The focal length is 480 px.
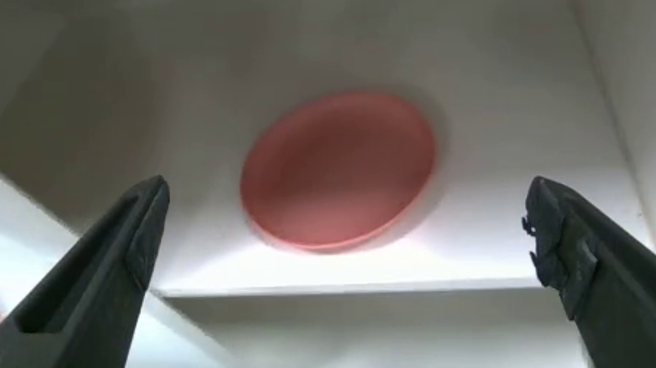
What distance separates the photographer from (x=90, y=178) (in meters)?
0.538

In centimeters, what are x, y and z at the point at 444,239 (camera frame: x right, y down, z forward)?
(8.9, 4.3, 36.2)

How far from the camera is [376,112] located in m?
0.441

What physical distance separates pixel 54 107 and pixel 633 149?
66.4 centimetres

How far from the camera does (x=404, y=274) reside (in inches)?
14.08

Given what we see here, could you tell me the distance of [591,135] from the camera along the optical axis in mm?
369

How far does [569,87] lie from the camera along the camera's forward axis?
1.296 feet

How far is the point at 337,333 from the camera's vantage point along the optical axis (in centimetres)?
53.2

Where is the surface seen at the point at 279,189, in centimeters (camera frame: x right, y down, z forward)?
(-4.5, 0.5, 42.9)

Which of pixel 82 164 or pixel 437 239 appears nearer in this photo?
pixel 437 239

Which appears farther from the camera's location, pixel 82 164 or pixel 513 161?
pixel 82 164

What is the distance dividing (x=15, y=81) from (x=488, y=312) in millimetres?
700

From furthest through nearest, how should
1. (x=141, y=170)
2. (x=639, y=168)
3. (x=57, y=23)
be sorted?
(x=57, y=23), (x=141, y=170), (x=639, y=168)

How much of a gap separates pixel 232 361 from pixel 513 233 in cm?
33.4

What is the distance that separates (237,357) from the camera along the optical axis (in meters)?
0.554

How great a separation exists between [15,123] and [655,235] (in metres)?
0.739

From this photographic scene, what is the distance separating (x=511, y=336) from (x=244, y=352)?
0.299 metres

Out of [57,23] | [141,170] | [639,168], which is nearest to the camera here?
[639,168]

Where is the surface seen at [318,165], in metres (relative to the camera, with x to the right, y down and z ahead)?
(-0.009, -0.016, 0.433)

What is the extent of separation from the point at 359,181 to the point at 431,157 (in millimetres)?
64

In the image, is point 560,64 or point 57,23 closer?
point 560,64

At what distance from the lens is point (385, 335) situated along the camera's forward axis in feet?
1.689

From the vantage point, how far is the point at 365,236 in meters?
0.375
